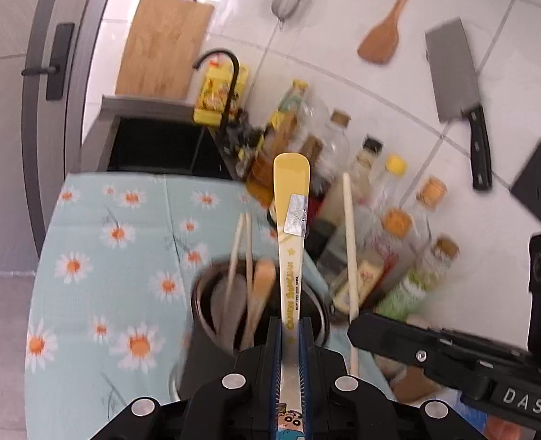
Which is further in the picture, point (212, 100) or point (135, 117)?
point (212, 100)

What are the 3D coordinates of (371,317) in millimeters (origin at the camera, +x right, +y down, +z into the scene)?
(51, 48, 135)

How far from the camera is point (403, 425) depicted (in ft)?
0.192

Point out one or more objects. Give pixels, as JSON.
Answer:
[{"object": "yellow cartoon-printed spoon", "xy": [291, 241]}]

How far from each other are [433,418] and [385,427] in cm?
1.4

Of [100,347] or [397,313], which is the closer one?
[100,347]

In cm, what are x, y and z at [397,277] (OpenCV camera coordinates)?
(18.5, 8.1, 39.2)

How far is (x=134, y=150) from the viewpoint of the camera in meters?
0.906

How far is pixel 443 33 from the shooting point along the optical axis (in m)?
0.343

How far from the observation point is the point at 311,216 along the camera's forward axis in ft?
1.783

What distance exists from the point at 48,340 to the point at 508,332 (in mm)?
574

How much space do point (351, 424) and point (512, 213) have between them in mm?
367

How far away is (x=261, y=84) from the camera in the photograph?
3.130 feet

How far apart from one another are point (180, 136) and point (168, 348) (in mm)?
811

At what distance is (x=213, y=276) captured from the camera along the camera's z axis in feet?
0.705

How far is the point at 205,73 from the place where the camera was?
2.979 feet

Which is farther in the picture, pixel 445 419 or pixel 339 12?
pixel 339 12

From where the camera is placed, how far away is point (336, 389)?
7.1 cm
